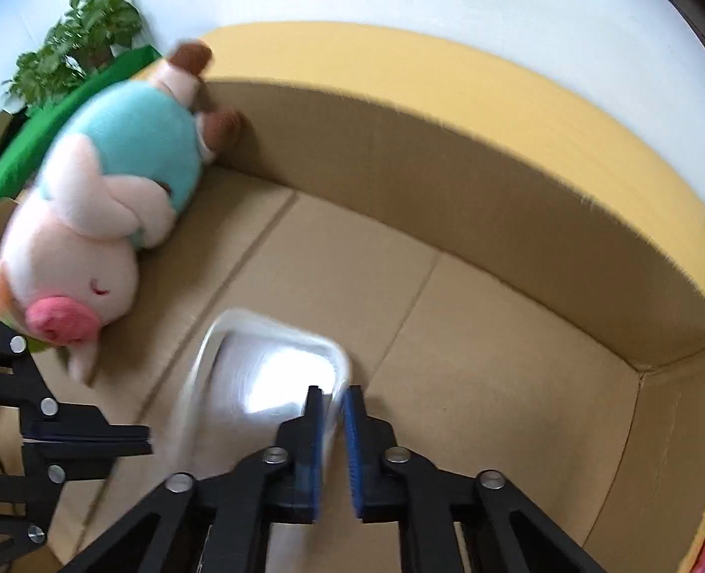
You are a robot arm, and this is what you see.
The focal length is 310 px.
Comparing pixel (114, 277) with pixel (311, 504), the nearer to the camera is pixel (311, 504).
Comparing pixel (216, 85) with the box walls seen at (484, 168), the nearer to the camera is the box walls seen at (484, 168).
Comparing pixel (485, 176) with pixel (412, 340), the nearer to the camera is pixel (485, 176).
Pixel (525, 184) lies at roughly 11.2 centimetres from the camera.
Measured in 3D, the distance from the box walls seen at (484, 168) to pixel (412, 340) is 9.1 centimetres.
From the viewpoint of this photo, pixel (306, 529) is 11.3 centimetres away.
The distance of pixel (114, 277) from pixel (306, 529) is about 16.8 centimetres.
